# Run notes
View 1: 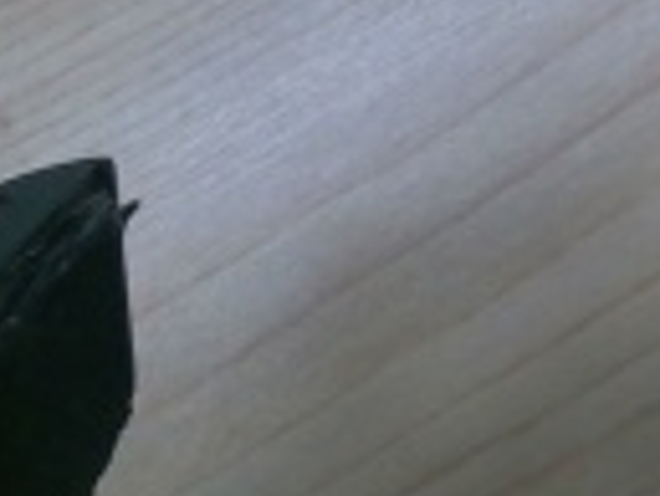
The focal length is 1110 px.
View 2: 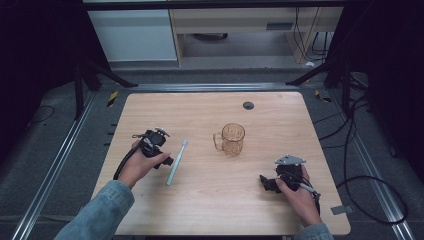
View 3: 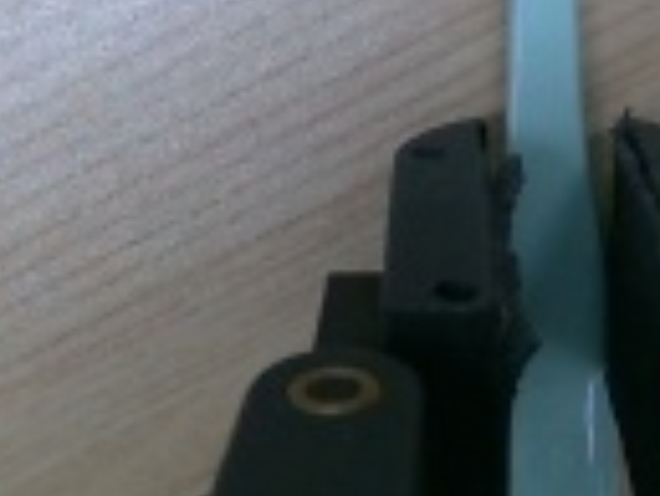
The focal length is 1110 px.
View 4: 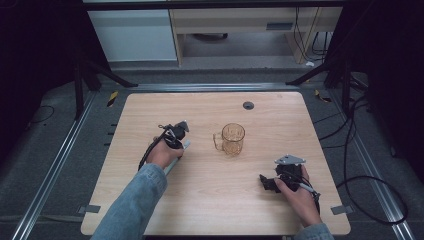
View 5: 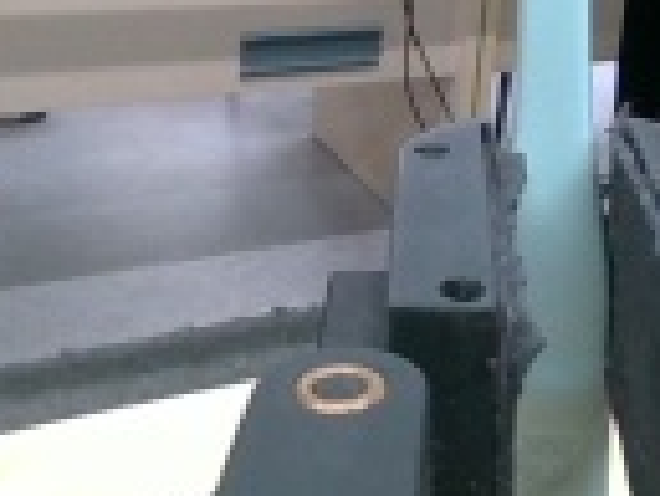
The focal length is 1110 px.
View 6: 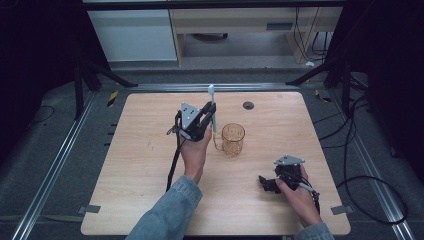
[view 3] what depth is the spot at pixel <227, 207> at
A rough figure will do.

0.11 metres

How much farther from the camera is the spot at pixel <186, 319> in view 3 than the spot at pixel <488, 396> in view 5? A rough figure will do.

0.04 metres

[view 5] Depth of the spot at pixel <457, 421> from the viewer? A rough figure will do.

0.08 metres

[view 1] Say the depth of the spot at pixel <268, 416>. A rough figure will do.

0.15 metres

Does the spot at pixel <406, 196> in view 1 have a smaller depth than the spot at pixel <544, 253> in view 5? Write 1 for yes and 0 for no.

0

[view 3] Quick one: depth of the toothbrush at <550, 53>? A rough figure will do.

0.10 metres

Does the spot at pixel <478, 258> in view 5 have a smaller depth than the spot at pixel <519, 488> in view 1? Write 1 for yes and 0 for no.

1

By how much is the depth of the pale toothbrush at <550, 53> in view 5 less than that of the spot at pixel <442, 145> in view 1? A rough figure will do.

0.04 metres

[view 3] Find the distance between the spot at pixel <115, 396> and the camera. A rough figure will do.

0.12 metres

